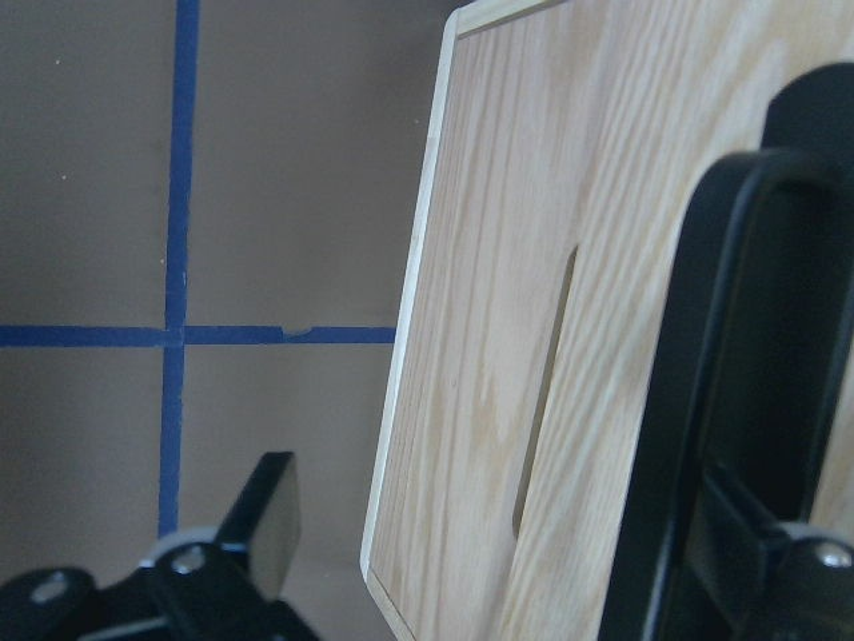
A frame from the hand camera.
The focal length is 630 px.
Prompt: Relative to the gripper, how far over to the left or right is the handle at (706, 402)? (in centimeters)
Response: 4.5 to the right

